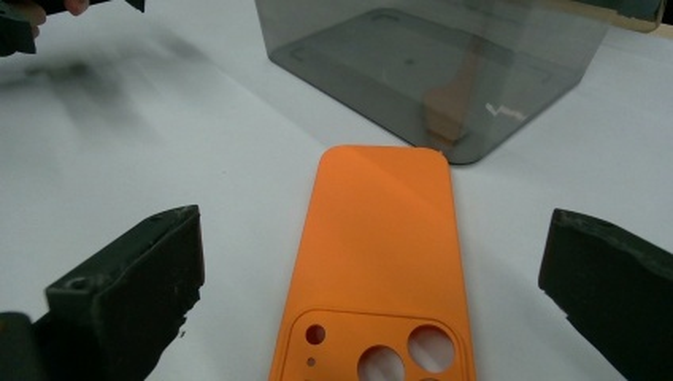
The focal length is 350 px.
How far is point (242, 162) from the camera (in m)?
0.226
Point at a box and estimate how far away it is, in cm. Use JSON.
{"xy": [449, 67], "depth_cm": 17.1}
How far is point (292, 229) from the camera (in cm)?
18.6
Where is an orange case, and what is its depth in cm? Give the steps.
Position in the image: (376, 286)
Opposite edges: (296, 263), (461, 263)
Span in pixels = 461 − 296 = 165 px
Physical span ≈ 7.4 cm
Depth = focal length × physical span ÷ span in pixels = 350 × 7.4 ÷ 165 = 15.7 cm
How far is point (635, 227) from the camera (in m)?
0.170
